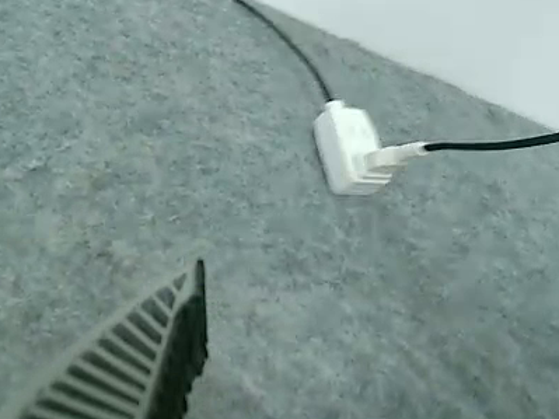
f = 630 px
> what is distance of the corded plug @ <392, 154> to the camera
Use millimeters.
339 mm
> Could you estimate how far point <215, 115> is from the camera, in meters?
0.345 m
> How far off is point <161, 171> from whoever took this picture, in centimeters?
29.6 cm
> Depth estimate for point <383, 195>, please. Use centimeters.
37.8 cm
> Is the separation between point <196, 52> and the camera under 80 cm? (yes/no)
Yes
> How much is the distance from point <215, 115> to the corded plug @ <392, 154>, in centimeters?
9.9 cm
